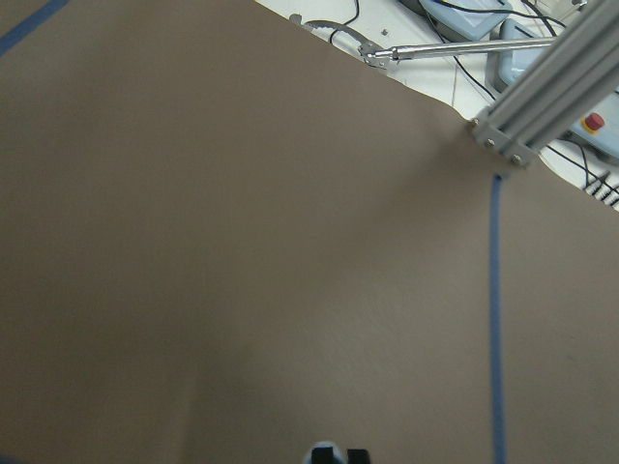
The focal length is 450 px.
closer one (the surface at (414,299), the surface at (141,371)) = surface at (141,371)
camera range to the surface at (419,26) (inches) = 29.7
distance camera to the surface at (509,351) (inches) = 13.3
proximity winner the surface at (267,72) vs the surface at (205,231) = surface at (205,231)
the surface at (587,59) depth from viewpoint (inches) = 14.2
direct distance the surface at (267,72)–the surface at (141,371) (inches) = 10.5
